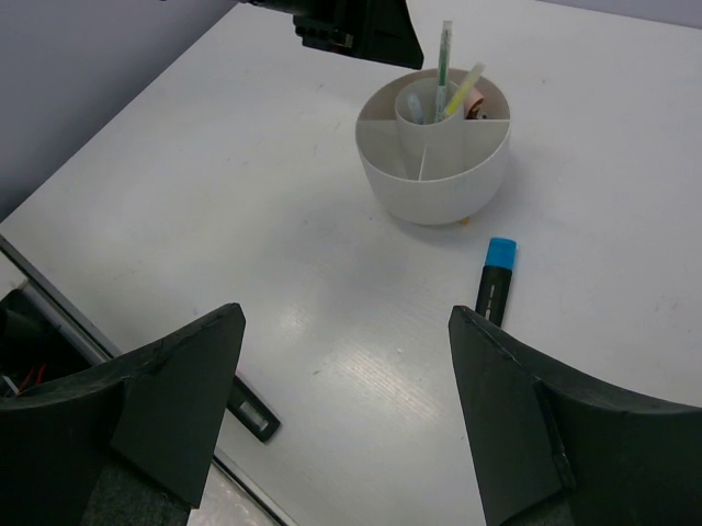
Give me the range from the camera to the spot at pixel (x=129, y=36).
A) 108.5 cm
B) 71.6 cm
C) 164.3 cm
B
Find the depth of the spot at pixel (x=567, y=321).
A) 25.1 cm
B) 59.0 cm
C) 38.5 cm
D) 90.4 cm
C
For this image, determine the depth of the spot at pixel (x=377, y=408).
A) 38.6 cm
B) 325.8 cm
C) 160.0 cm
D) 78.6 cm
A
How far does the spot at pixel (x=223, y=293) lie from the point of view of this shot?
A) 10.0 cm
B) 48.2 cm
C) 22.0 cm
B
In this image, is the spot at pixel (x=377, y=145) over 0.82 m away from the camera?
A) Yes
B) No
B
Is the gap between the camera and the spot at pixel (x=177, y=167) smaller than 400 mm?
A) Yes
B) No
B
